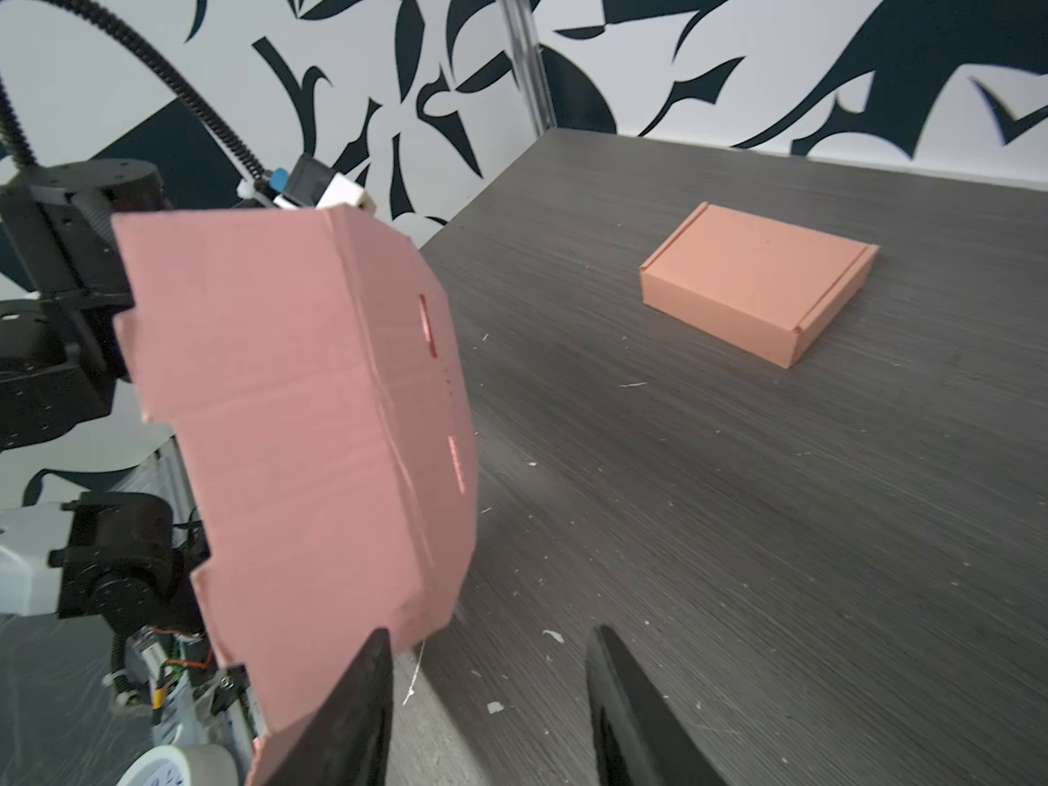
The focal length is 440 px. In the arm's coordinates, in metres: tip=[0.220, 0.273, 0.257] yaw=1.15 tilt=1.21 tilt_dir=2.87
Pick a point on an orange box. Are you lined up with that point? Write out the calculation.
Orange box: pixel (758, 280)
Where the gripper would land if lowered vertically: (639, 747)
Gap right in the picture: about 0.171 m
Gap up in the picture: about 0.288 m
Picture right, in the arm's axes = (cos(yaw), sin(yaw)) = (cos(1.15), sin(1.15)) = (0.408, 0.913)
Picture up, in the arm's axes = (-sin(yaw), cos(yaw)) = (-0.913, 0.408)
Move = gap right * picture right + gap up * picture up = 0.171 * (0.408, 0.913) + 0.288 * (-0.913, 0.408) = (-0.193, 0.274) m
New position = tip + move = (0.220, 0.273) + (-0.193, 0.274) = (0.027, 0.547) m
Distance to move = sqrt((-0.193)^2 + 0.274^2) = 0.335 m
Lined up (within 0.02 m)? 0.335 >= 0.02, so no
